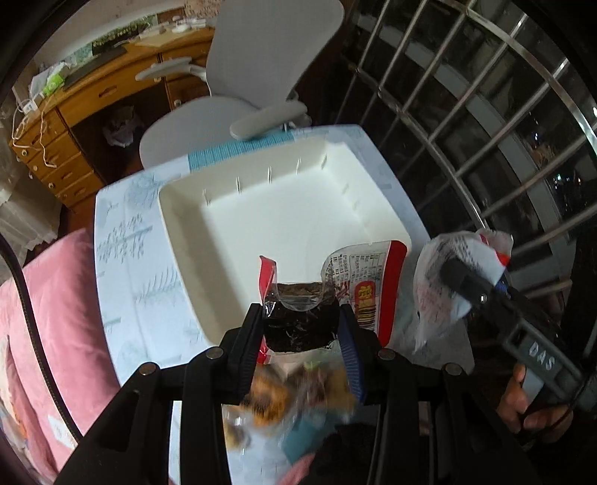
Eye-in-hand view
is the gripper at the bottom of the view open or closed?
it's partly closed, with a package held between its fingers.

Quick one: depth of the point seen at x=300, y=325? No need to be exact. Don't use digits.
one hundred fourteen millimetres

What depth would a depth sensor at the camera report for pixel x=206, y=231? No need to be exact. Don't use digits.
three hundred sixty-three millimetres

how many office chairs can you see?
just one

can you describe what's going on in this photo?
a black gripper is over a table with a pale patterned cloth, holding a clear and red food package with something dark inside. there's an empty white tray on the table and more packaged food near the bottom, while a second gripper on the right has another plastic packet. a grey office chair, a wooden desk, some pink bedding or fabric and a barred window are around it.

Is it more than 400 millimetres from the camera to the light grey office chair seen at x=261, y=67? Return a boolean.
true

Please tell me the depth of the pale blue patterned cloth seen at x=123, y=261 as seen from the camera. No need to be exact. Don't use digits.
three hundred twenty-one millimetres

